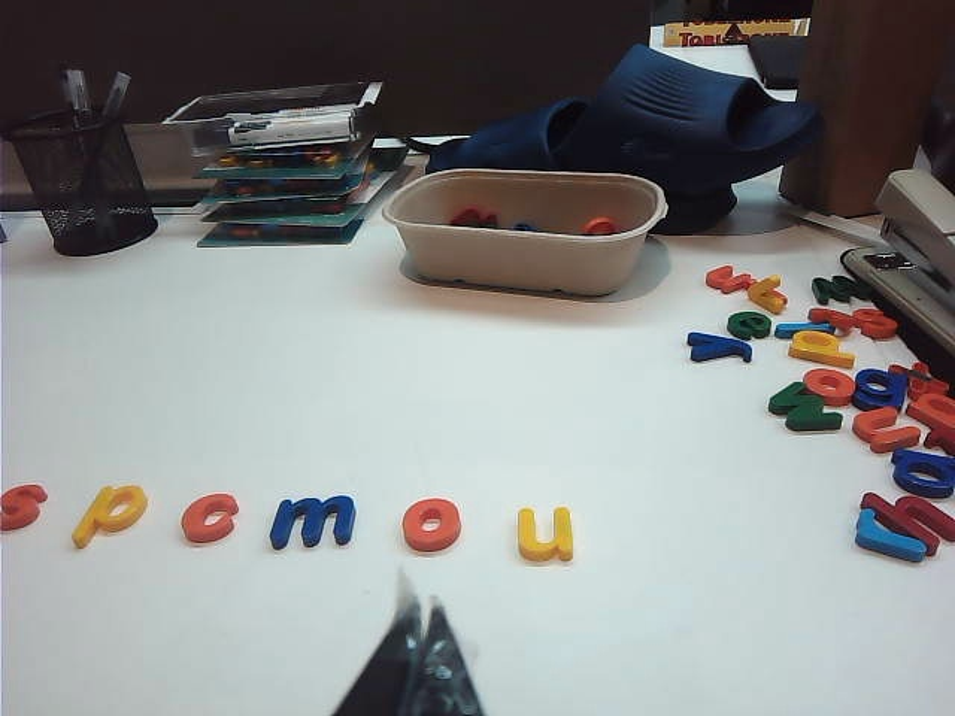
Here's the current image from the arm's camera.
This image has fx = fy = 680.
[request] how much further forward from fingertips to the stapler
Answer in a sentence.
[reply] To be level with the stapler, the gripper must still advance 31.8 centimetres.
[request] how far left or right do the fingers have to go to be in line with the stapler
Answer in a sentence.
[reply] The side offset from the fingertips to the stapler works out to 25.8 centimetres right.
